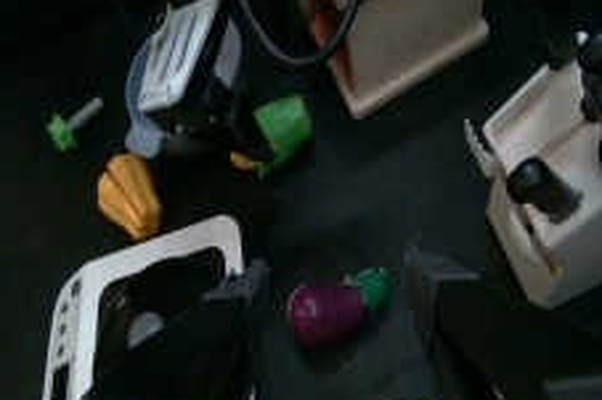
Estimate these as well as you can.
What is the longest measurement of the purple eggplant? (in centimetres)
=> 7.5 cm
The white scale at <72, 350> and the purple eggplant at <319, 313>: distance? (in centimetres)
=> 20.1 cm
